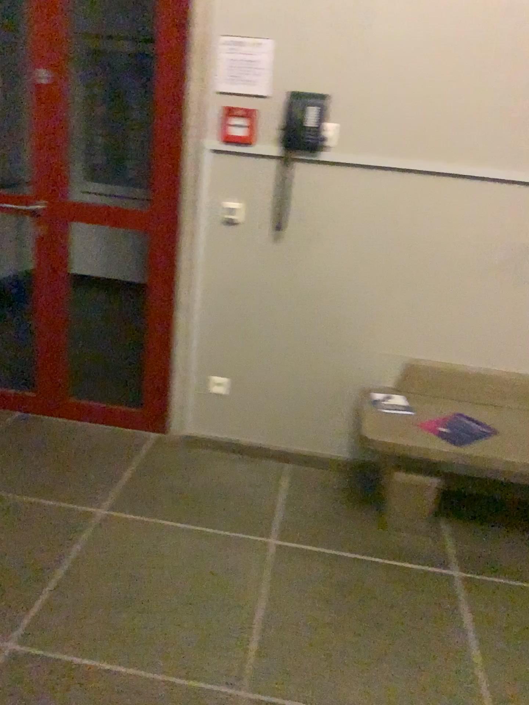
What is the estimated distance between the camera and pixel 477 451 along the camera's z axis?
218 cm

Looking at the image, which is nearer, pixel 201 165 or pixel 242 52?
pixel 242 52

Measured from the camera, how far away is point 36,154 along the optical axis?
2.58 m

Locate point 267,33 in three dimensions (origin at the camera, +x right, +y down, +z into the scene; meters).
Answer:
(0.01, -1.21, 2.29)

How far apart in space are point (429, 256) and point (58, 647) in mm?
1959

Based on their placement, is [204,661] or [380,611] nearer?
[204,661]

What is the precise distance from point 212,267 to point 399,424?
3.45 feet

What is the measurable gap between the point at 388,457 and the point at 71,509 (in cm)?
125

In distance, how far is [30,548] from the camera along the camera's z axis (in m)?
2.08

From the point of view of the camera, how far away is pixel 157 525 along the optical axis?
7.42 ft

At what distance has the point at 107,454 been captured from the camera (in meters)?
2.72

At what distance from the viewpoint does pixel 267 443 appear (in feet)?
9.34

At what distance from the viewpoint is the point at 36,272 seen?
275 cm

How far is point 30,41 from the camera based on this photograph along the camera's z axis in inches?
96.6

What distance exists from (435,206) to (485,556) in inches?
55.3

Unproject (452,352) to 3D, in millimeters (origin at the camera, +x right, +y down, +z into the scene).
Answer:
(831, 34, 2594)

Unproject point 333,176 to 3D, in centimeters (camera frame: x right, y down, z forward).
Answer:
(29, -69, 242)

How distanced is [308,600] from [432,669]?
43cm

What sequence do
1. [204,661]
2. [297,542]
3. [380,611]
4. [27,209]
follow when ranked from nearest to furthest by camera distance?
[204,661] → [380,611] → [297,542] → [27,209]

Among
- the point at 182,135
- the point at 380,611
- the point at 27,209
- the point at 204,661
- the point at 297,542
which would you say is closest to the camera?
the point at 204,661

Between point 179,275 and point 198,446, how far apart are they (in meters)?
0.84

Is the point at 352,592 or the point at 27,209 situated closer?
the point at 352,592

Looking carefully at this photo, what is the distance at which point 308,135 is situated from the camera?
2340 mm
